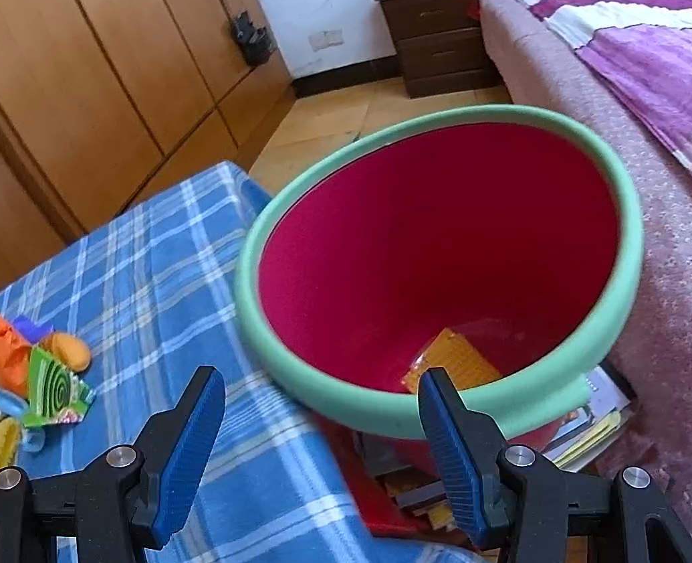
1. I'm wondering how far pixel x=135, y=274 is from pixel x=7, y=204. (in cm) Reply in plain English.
Pixel x=7, y=204 and pixel x=135, y=274 sit about 73.5 cm from each other.
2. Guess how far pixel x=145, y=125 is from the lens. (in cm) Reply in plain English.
Seen from the camera, pixel x=145, y=125 lies at a depth of 108.6 cm.
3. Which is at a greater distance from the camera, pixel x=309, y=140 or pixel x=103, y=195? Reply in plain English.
From the camera's viewpoint, the farther of pixel x=309, y=140 and pixel x=103, y=195 is pixel x=309, y=140.
